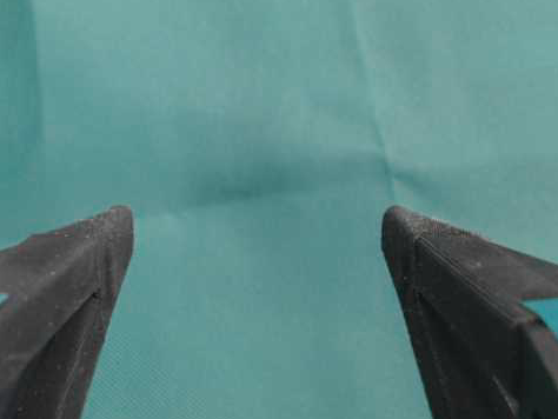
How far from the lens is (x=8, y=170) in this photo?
0.301m

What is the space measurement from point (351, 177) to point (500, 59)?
0.083 meters

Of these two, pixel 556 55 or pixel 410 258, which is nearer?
pixel 410 258

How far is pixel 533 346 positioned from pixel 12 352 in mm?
69

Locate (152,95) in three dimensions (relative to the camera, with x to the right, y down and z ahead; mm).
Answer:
(-53, -48, 311)

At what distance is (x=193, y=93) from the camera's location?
312mm

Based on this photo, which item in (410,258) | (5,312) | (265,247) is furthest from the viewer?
(265,247)

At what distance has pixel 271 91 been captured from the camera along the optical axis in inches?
12.36

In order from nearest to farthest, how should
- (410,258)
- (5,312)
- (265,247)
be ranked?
(5,312)
(410,258)
(265,247)

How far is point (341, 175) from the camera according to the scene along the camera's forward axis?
1.001 feet

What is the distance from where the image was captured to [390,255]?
160 mm

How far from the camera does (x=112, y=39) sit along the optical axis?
12.50 inches

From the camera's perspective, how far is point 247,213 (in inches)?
11.81

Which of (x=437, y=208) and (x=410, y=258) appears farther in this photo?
(x=437, y=208)

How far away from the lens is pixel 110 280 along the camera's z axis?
149mm

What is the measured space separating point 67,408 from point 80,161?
7.41 inches

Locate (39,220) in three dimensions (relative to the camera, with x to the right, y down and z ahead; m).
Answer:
(-0.096, 0.005, 0.296)

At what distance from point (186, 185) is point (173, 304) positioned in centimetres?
4.8

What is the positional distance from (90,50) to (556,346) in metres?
0.265

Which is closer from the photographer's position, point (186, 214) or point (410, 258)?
point (410, 258)

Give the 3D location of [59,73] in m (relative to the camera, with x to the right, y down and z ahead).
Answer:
(-0.093, -0.058, 0.313)

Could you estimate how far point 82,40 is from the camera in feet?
1.040
